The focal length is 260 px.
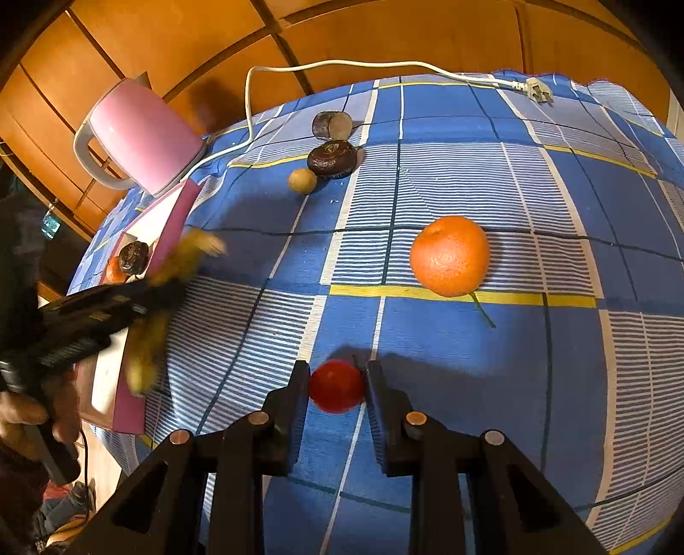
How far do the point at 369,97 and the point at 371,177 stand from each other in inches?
7.25

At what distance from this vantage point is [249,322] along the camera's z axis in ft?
0.546

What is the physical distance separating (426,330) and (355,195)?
4.76 inches

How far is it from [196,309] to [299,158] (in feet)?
0.604

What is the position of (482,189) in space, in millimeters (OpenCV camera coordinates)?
(104, -78, 155)

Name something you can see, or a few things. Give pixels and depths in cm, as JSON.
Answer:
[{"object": "pale ball", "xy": [302, 180], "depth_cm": 20.1}, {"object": "large orange", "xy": [449, 255], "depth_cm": 10.8}, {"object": "small red fruit", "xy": [337, 386], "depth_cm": 11.2}, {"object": "dark fruit", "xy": [332, 159], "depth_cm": 19.7}, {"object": "pink kettle", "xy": [141, 136], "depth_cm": 27.8}]

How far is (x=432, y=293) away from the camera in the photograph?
135 millimetres

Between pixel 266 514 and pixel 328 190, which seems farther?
pixel 328 190

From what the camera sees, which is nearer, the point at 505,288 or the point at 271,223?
the point at 505,288

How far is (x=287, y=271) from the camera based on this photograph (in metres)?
0.179

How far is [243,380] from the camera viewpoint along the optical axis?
0.484 feet

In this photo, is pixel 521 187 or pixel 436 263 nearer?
pixel 436 263

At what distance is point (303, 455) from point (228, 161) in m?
0.351

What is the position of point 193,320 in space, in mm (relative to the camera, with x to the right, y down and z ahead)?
(-112, 18, 184)

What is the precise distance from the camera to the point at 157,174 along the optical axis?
341 mm

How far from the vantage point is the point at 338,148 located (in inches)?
7.89

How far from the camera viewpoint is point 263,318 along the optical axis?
0.165 m

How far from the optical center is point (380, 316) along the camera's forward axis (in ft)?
0.457
